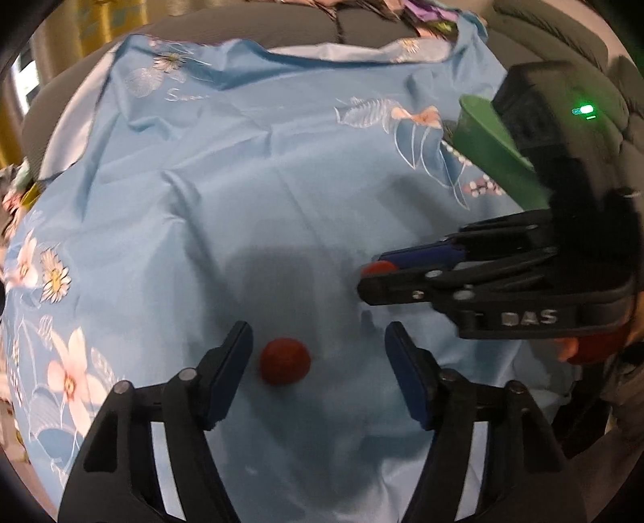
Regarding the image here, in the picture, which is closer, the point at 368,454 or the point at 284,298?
the point at 368,454

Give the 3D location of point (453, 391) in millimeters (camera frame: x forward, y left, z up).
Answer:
(64, -42, -41)

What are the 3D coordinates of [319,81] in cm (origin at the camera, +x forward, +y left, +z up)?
(38.0, 0.7, 34.8)

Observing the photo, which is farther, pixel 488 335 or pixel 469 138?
pixel 469 138

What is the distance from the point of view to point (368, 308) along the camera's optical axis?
0.163 meters

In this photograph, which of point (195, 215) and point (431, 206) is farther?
point (431, 206)

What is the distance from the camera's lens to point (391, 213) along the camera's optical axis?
21.0 centimetres

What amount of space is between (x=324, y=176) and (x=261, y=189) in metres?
0.061

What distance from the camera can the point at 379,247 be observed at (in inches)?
7.51

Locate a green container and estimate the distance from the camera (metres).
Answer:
[495, 149], 0.184 metres

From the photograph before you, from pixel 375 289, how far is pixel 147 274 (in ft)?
0.514

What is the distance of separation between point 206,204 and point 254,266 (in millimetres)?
83

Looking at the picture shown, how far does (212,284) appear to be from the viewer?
5.74 inches

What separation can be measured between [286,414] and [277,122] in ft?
0.844

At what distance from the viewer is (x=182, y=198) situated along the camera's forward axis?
178 mm

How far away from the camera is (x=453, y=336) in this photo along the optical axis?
15.2cm

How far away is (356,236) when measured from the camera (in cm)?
19.4

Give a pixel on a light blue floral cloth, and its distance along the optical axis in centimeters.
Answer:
(242, 193), 20.9 centimeters

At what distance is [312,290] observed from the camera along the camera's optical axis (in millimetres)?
168

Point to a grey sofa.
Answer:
[564, 40]
